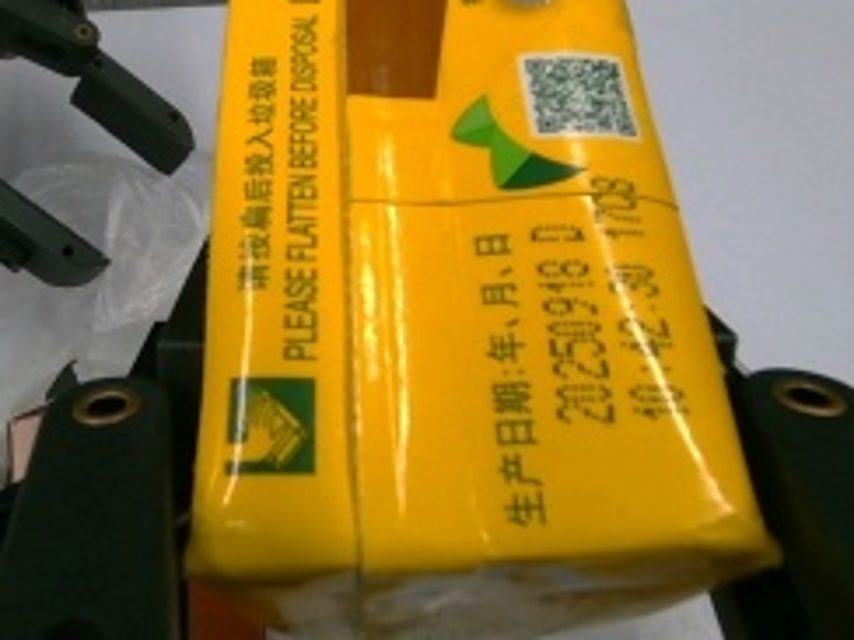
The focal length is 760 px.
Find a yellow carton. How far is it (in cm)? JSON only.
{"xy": [470, 470], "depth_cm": 6.4}
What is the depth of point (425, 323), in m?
0.070
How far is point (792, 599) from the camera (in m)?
0.063
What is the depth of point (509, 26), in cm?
8.7
